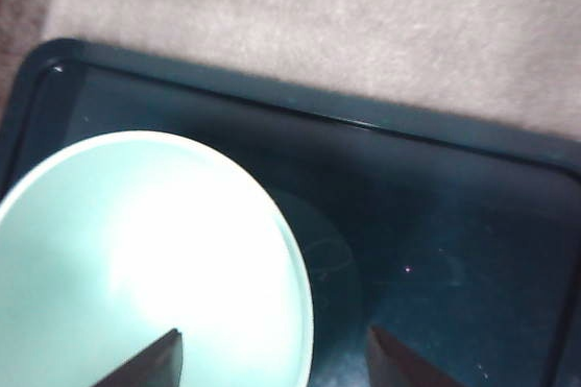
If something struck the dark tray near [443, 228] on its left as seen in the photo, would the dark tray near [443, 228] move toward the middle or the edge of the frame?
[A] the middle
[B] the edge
[B] the edge
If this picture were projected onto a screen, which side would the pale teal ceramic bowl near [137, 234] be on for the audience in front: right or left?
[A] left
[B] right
[A] left
